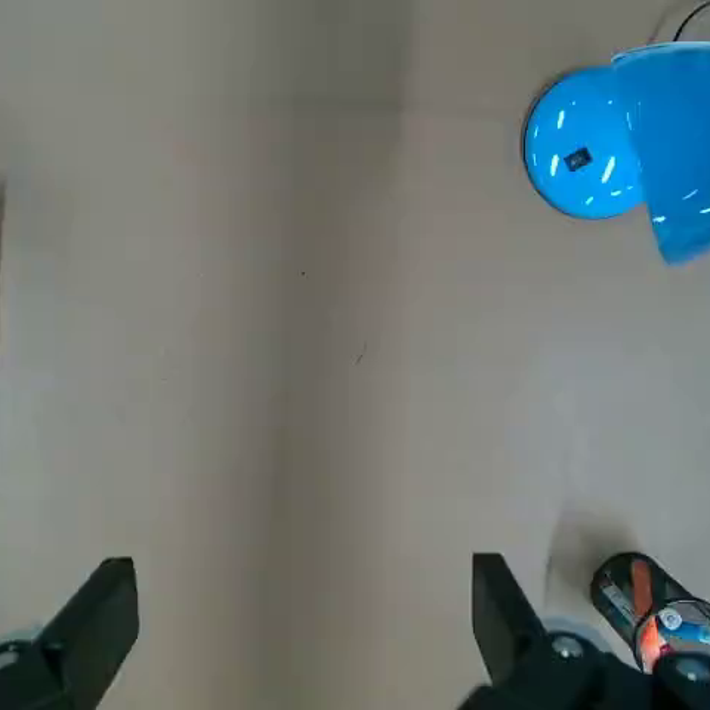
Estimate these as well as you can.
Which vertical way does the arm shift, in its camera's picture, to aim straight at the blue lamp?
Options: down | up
up
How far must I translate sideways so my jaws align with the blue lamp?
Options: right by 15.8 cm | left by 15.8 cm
right by 15.8 cm
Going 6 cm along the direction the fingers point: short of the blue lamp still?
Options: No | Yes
Yes
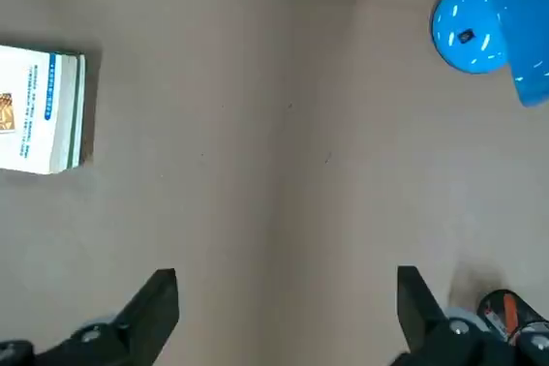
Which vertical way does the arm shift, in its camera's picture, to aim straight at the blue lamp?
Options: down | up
up
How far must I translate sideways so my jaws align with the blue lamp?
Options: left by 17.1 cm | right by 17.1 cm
right by 17.1 cm
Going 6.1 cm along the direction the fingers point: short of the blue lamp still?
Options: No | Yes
Yes
